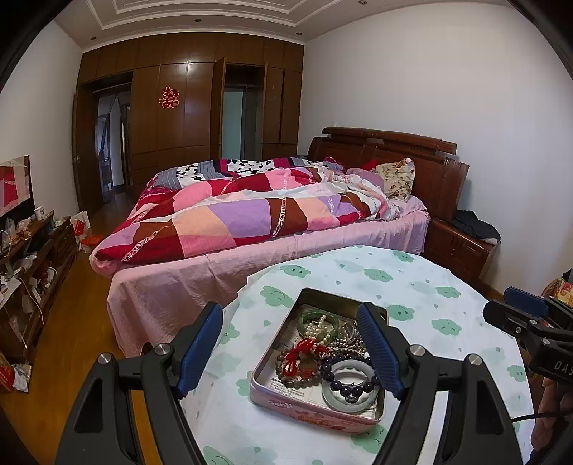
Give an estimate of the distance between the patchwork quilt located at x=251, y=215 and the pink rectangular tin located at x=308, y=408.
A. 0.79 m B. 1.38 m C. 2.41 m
A.

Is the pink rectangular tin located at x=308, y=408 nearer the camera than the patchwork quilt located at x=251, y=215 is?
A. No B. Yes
B.

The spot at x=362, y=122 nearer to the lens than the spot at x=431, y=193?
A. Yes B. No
B.

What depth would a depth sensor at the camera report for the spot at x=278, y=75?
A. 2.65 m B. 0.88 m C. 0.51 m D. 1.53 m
A.

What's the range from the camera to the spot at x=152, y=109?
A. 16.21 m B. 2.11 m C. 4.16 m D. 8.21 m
B.

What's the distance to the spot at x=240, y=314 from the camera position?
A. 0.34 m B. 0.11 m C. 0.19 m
A.

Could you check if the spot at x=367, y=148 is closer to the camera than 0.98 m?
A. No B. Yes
A.

